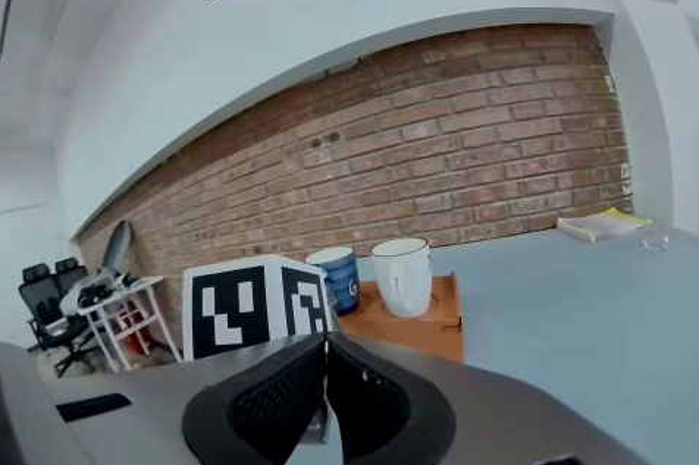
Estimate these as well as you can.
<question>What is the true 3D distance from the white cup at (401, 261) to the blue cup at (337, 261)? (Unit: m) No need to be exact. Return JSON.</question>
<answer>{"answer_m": 0.09}</answer>
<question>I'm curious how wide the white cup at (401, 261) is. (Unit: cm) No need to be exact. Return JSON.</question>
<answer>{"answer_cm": 7}</answer>
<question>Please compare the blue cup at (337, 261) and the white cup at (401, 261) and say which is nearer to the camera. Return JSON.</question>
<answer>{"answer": "white cup"}</answer>
